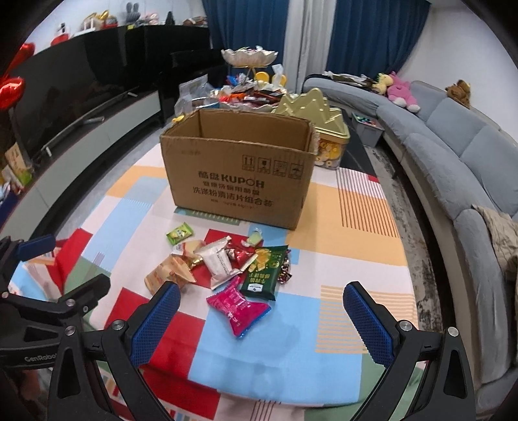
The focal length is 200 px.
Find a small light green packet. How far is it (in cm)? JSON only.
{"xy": [179, 233], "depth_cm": 30.9}
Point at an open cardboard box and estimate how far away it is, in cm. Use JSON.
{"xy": [240, 175], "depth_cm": 27.4}
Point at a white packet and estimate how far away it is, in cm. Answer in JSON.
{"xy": [219, 261], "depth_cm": 25.9}
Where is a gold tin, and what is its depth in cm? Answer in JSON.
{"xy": [324, 130], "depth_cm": 41.0}
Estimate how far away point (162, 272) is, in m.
0.232
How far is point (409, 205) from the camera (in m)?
1.025
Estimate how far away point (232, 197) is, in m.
0.308
